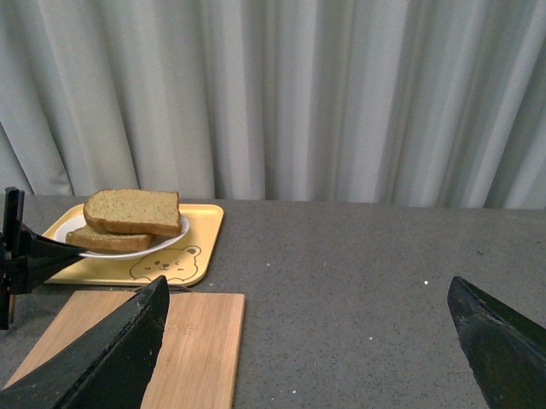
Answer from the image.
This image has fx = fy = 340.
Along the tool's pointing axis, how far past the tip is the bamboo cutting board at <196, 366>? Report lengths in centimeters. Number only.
15.4

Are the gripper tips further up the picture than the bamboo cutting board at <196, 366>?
yes

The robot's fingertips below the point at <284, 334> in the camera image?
no

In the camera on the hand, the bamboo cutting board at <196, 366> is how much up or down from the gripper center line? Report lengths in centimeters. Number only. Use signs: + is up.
-26.1

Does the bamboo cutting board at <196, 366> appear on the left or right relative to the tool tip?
left

